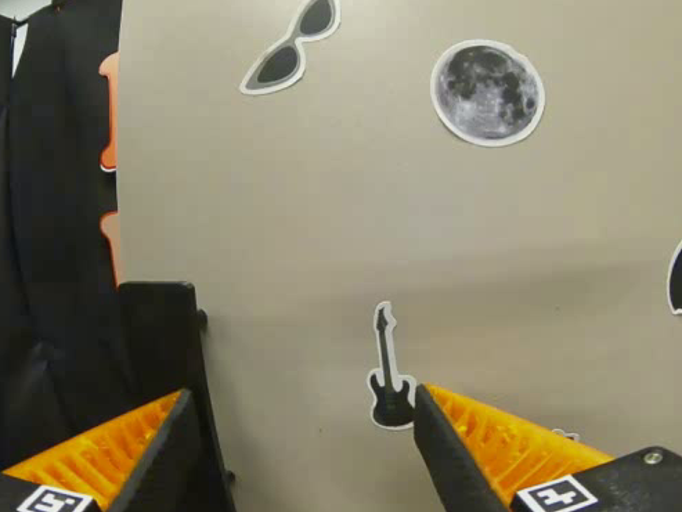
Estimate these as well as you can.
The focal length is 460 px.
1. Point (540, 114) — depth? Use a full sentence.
Point (540, 114) lies at roughly 15.9 cm from the camera.
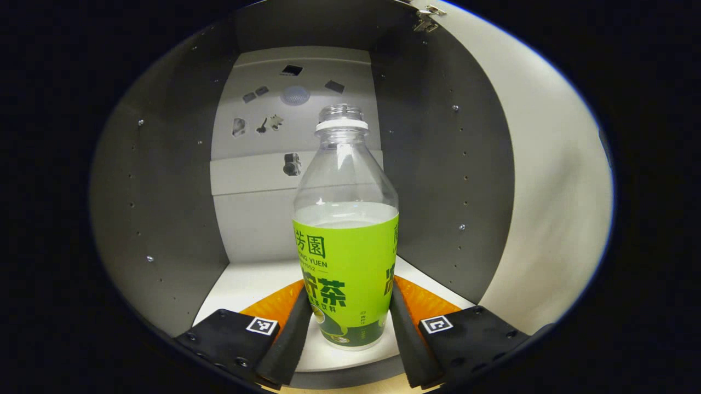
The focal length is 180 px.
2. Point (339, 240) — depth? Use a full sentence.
Point (339, 240) lies at roughly 8.1 cm from the camera.
